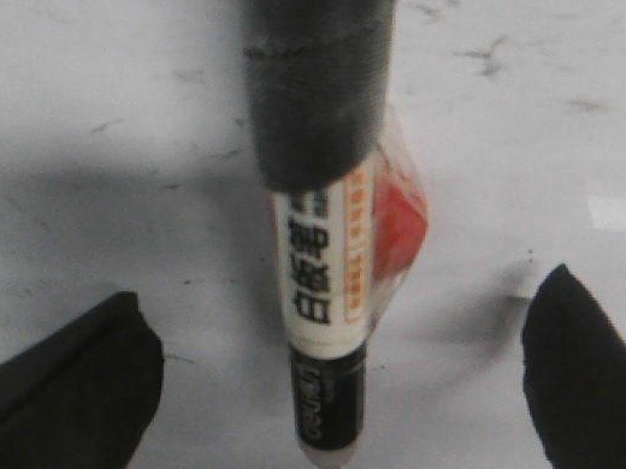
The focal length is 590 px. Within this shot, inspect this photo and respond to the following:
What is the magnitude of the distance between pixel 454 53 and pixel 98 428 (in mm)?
81

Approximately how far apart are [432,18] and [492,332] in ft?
0.25

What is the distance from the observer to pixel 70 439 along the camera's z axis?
8.7 centimetres

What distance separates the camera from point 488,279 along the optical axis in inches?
4.97

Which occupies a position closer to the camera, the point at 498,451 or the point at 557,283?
the point at 557,283

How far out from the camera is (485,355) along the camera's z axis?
144 mm

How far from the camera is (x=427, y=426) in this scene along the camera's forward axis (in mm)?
165

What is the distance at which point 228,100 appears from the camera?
0.336ft

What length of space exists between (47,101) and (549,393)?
0.10m

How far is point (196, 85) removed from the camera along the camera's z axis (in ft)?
0.33

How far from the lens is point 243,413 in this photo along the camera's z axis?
16.7 cm

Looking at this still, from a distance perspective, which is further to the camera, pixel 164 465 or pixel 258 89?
pixel 164 465

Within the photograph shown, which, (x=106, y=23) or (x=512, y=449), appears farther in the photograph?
(x=512, y=449)

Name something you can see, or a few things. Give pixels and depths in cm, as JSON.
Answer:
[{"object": "white marker", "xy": [323, 268], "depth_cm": 8.9}, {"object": "board", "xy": [557, 87], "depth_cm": 9.6}, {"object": "black taped mount", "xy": [318, 76], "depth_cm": 7.3}]

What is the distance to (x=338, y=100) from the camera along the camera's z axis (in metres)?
0.07

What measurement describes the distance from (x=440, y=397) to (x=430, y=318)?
0.104 feet

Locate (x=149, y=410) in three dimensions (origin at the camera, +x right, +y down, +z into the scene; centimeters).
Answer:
(-3.1, 3.3, 11.6)

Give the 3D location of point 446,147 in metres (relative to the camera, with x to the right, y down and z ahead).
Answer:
(0.024, -0.016, 0.105)
